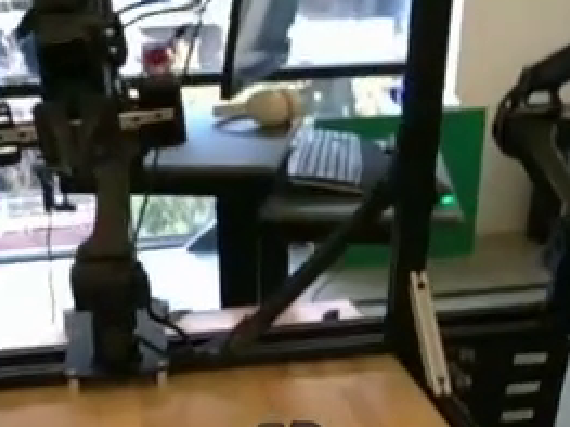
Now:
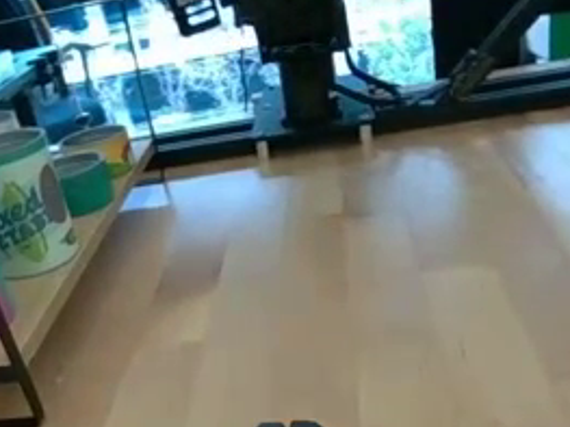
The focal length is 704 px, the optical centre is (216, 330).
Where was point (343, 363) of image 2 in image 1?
out of view
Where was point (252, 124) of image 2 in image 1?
[64, 354]
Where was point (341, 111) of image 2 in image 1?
[141, 355]
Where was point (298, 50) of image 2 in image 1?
[106, 298]
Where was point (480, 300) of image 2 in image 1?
out of view
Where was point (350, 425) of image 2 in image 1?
out of view
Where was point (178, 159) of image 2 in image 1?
out of view
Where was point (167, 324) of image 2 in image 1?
out of view
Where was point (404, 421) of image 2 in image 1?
out of view
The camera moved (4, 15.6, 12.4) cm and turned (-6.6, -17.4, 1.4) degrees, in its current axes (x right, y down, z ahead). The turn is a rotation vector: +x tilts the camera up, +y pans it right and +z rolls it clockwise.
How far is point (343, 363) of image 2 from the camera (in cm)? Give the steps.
Same point in image 1: out of view, so can't triangulate
Estimated depth ≈ 40.1 cm
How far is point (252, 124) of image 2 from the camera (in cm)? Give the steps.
Same point in image 1: (64, 354)
Lens distortion: small
Corrected for the turn = (64, 354) rotated by (6.6, 17.4, -1.4) degrees = (280, 274)
Shift in y = 274 − 124 = 150 px
Pixels from centre = 274 − 330 = -56 px
Depth = (focal length × move down − pixels from centre × move ahead) ÷ shift = (704 × 15.6 − (-56) × 12.4) ÷ 150 = (10982.4 − (-694.4)) ÷ 150 = 11676.8 ÷ 150 = 77.8 cm
